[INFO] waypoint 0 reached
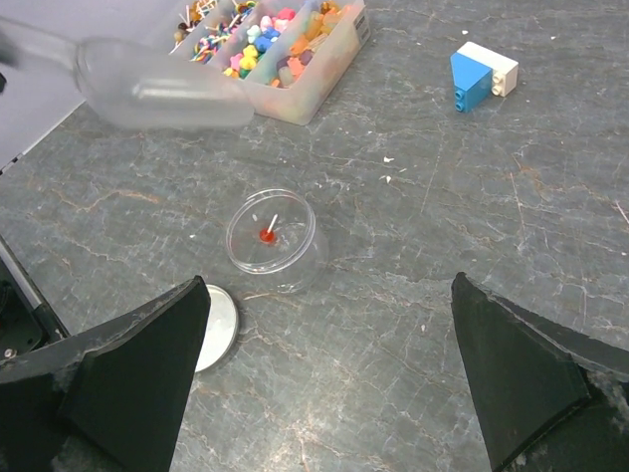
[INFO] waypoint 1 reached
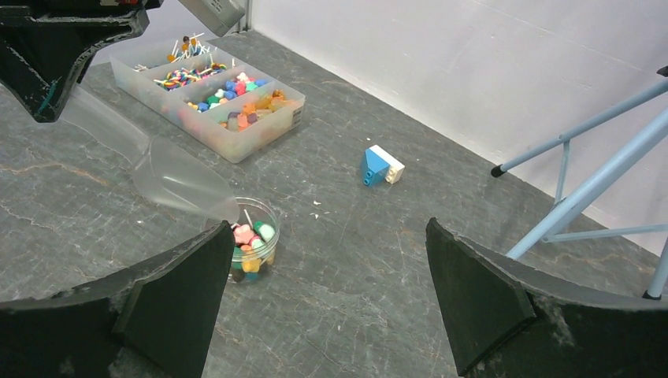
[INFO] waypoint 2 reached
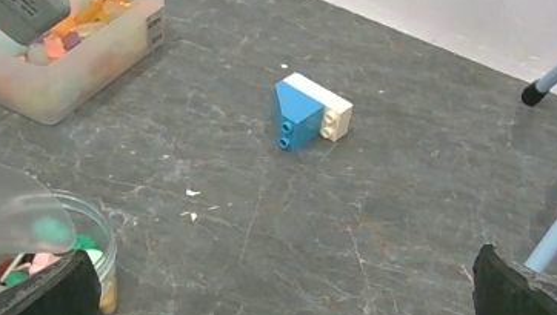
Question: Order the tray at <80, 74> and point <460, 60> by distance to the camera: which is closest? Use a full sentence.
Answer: When the tray at <80, 74> and point <460, 60> are compared by distance to the camera, the closer is the tray at <80, 74>.

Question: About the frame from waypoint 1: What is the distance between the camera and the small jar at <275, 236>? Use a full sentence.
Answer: The z-distance from the camera to the small jar at <275, 236> is 14.6 inches.

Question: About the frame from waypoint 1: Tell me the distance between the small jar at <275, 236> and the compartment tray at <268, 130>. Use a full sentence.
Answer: The distance separating the small jar at <275, 236> and the compartment tray at <268, 130> is roughly 8.9 inches.

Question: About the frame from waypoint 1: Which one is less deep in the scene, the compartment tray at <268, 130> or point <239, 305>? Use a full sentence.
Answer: The compartment tray at <268, 130> and point <239, 305> differ in depth, and the closer of them is point <239, 305>.

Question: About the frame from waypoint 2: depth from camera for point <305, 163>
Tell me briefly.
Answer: The distance from the camera to point <305, 163> is 21.7 inches.

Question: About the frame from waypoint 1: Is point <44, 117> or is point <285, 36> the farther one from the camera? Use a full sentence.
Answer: Of point <44, 117> and point <285, 36>, the more remote from the camera is point <285, 36>.

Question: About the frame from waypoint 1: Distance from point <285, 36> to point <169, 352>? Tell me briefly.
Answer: The distance of point <169, 352> from point <285, 36> is about 35.4 inches.

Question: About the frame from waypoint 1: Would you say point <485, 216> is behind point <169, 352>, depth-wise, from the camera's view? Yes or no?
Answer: yes

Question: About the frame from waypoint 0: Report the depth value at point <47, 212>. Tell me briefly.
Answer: The distance between the lens and point <47, 212> is 22.8 inches.

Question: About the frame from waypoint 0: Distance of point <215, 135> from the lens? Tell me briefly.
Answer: Point <215, 135> lies at roughly 21.6 inches from the camera.

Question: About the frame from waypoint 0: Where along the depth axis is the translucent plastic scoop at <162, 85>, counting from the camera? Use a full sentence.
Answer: The range from the camera to the translucent plastic scoop at <162, 85> is 11.4 inches.

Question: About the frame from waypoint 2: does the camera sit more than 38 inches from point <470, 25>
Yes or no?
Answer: no

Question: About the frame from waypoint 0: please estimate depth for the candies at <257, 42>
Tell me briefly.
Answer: The candies at <257, 42> sit 21.9 inches from the camera.

